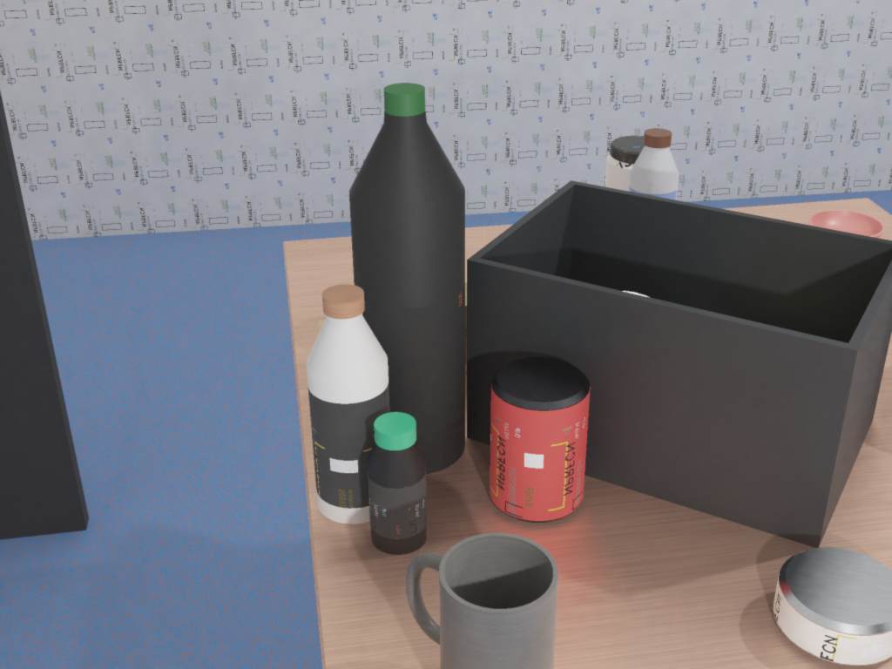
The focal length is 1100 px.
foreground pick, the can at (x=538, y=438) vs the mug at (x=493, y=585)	mug
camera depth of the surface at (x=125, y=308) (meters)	2.86
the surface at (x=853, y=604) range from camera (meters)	0.72
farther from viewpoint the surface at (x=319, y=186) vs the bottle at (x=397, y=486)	surface at (x=319, y=186)
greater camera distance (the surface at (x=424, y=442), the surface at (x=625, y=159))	surface at (x=625, y=159)
